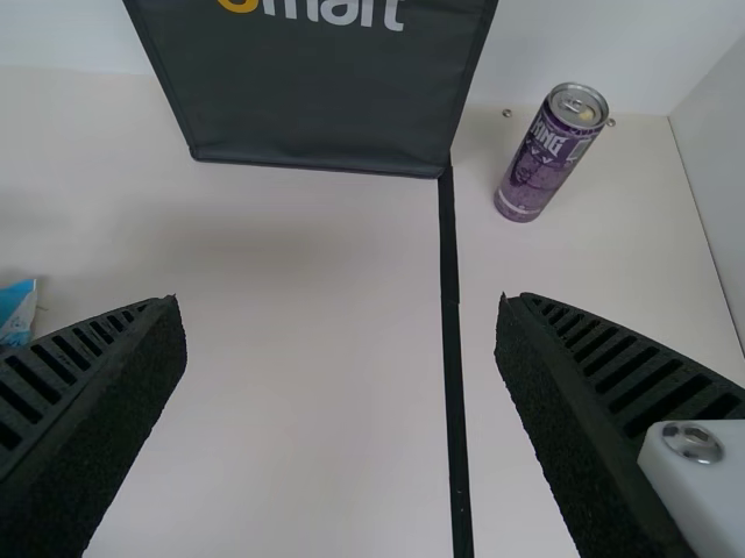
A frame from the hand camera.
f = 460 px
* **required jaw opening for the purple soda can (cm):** 5.6
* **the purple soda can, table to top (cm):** 14.2
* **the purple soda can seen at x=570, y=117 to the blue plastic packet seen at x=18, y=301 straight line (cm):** 53.6
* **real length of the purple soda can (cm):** 15.2
